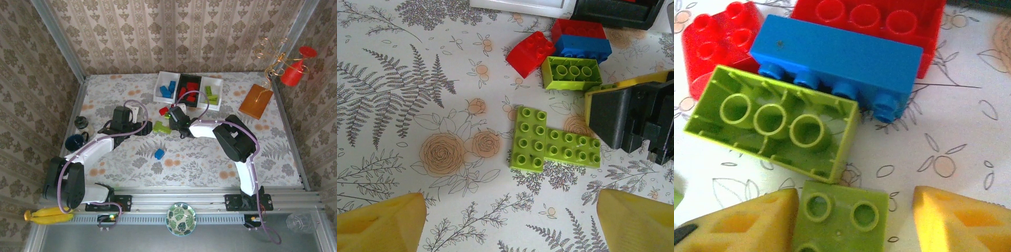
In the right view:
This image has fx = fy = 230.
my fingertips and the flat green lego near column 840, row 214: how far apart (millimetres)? 17 millimetres.
